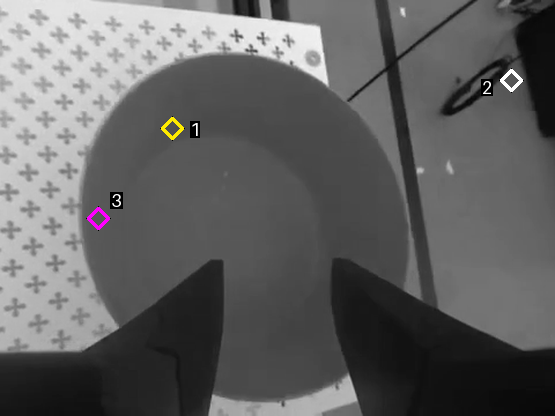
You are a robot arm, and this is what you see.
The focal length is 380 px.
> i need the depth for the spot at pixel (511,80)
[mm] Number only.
2004
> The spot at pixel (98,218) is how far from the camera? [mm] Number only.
123
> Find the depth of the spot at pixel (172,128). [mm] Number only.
152
